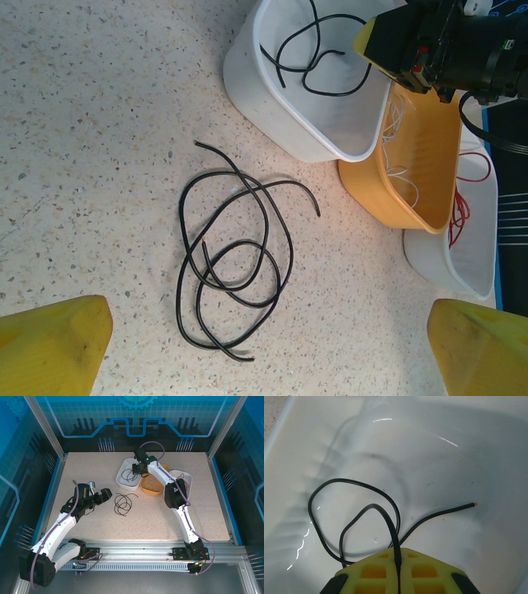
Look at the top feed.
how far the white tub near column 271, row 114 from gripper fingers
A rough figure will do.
Estimated at 20 cm.
